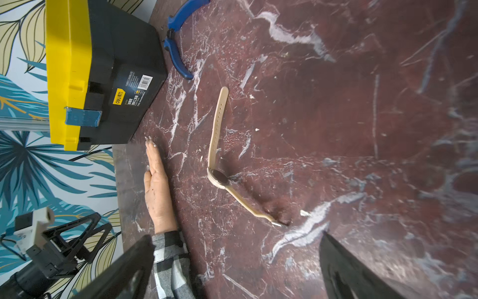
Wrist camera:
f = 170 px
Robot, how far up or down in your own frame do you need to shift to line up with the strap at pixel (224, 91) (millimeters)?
47 mm up.

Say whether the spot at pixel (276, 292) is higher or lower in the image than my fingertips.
Lower.

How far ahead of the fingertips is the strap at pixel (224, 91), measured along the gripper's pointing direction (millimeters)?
183 mm.

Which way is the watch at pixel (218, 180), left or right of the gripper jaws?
Left.

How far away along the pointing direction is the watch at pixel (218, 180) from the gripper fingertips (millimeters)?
116 mm.

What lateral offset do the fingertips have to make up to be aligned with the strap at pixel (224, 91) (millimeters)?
17 mm left.

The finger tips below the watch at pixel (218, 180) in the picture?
Yes.

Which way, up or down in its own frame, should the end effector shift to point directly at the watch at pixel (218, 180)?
Down.

